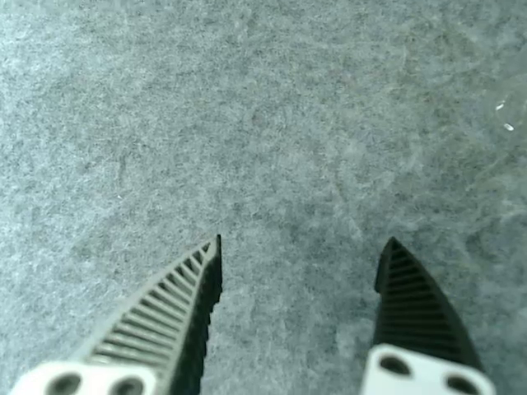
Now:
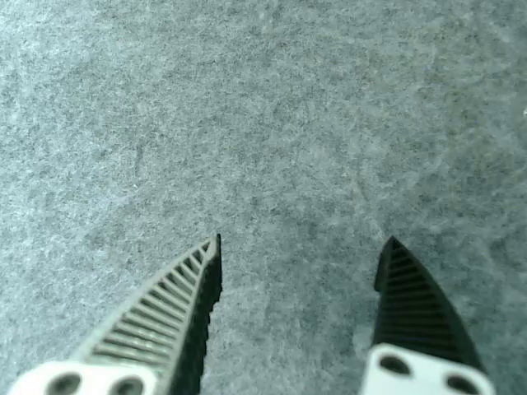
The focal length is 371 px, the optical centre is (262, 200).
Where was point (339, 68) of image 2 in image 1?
[314, 73]
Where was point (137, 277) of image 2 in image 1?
[125, 287]
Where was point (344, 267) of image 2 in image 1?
[326, 267]
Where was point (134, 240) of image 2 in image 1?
[120, 250]
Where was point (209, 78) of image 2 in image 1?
[188, 88]
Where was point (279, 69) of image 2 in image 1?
[256, 76]
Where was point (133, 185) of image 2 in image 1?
[118, 196]
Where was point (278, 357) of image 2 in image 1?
[265, 358]
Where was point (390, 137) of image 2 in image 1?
[366, 138]
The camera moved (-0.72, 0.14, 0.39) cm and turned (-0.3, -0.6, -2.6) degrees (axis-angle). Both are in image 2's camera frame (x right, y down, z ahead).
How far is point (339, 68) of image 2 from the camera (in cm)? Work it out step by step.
Match in image 1: (314, 73)
Lens distortion: small
With the camera's turn undone = (314, 73) rotated by (0.3, 0.6, 2.6) degrees = (324, 73)
Disparity in x = 324 − 339 = -15 px
Pixels from centre = 324 − 262 = 62 px
Depth = (focal length × move right − pixels from centre × move ahead) ÷ disparity = (371 × (-0.72) − 62 × 0.39) ÷ (-15) = (-267.12 − 24.18) ÷ (-15) = -291.3 ÷ (-15) = 19.4 cm
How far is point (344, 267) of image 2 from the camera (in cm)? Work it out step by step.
Match in image 1: (326, 267)
Lens distortion: small
With the camera's turn undone = (326, 267) rotated by (0.3, 0.6, 2.6) degrees = (327, 268)
Disparity in x = 327 − 344 = -17 px
Pixels from centre = 327 − 262 = 65 px
Depth = (focal length × move right − pixels from centre × move ahead) ÷ disparity = (371 × (-0.72) − 65 × 0.39) ÷ (-17) = (-267.12 − 25.35) ÷ (-17) = -292.47 ÷ (-17) = 17.2 cm
